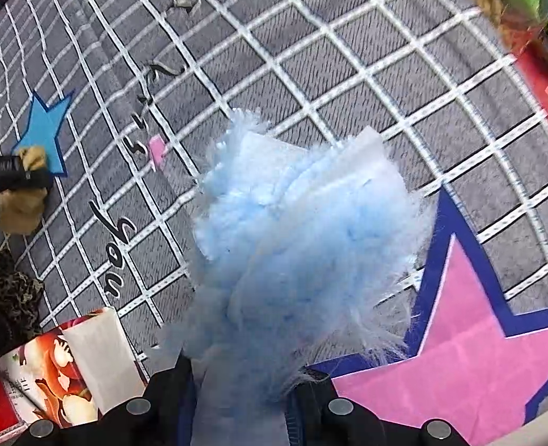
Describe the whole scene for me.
A black gripper at the bottom edge has a fluffy light-blue piece of fabric between its jaws. Below it is a grey fabric with a white grid pattern, stars and printed lettering. Some other items, including something with a red printed picture at the lower left, sit around the edges.
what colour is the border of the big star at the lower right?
dark blue
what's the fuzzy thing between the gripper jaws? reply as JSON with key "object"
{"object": "piece of fluffy fabric"}
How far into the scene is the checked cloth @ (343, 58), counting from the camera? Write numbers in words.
One hundred eighty-five millimetres
